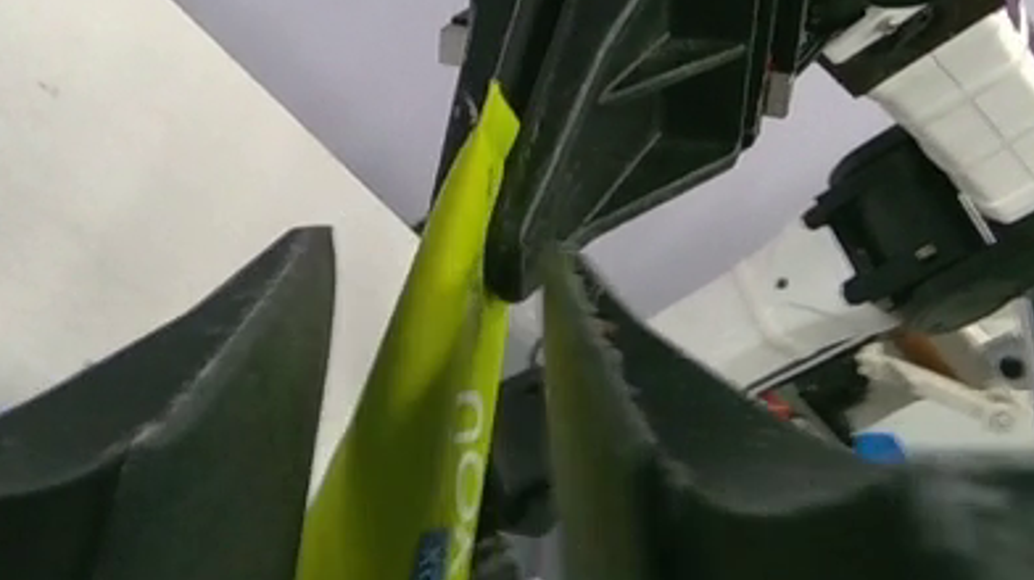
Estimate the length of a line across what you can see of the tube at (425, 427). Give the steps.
True size ≈ 2.0 cm
Edges: (354, 415), (489, 438)
Size in pixels = sqrt((489 - 354)^2 + (438 - 415)^2) = 137 px
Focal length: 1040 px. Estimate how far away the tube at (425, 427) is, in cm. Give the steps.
Distance from the camera = focal length * true size / size in pixels = 1040 * 2.0 / 137 = 15.2 cm
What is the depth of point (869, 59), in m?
0.345
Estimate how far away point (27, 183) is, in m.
0.594
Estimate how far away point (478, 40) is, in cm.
17.7
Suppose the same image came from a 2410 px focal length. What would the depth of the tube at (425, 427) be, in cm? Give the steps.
Distance from the camera = focal length * true size / size in pixels = 2410 * 2.0 / 137 = 35.2 cm
